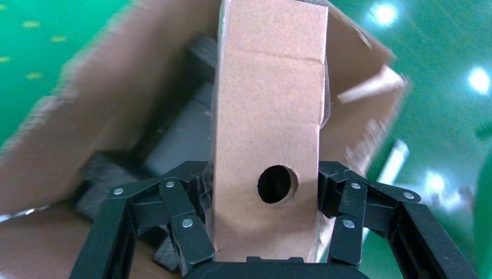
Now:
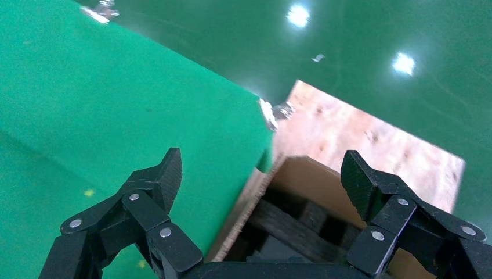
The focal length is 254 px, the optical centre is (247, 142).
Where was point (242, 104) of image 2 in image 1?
out of view
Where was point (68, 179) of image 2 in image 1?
out of view
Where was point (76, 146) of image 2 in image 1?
out of view
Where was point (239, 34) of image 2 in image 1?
out of view
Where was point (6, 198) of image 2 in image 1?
out of view
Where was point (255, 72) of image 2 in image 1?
out of view
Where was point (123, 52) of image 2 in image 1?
out of view
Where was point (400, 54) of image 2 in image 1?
out of view
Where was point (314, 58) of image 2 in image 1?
out of view
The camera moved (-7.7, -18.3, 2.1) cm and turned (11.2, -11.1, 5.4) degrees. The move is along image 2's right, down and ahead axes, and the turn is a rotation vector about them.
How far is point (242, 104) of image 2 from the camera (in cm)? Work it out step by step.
Match in image 1: out of view, so can't triangulate
Depth: about 49.6 cm
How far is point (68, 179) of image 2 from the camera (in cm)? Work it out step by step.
Match in image 1: out of view, so can't triangulate
Depth: about 46.8 cm
